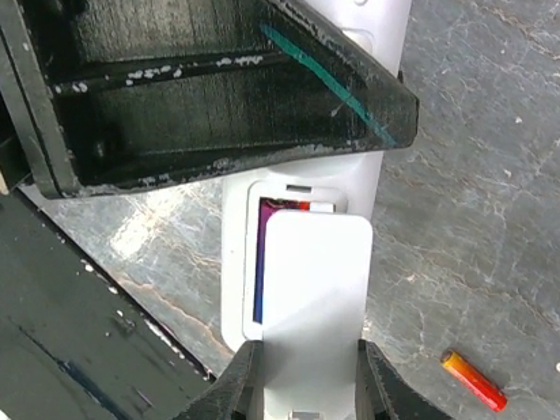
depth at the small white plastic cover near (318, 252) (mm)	137
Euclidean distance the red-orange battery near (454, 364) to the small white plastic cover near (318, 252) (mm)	178
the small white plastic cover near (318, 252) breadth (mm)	26
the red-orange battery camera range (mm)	290
